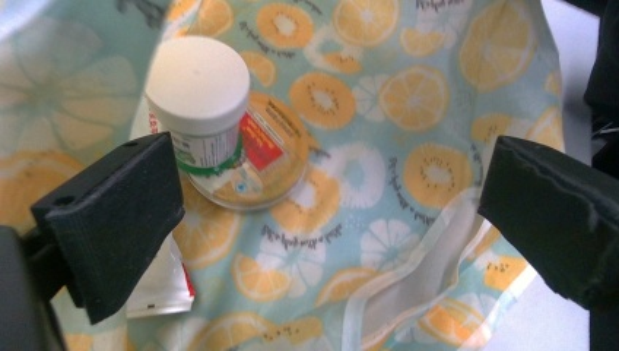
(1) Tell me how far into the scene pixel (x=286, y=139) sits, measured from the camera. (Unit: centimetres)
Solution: 18.1
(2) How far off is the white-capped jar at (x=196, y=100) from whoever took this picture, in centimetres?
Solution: 12.1
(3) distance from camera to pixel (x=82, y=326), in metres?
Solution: 0.142
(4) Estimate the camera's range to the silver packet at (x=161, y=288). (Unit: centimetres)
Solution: 14.6
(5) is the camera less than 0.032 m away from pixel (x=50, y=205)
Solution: no
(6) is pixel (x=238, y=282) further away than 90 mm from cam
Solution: yes
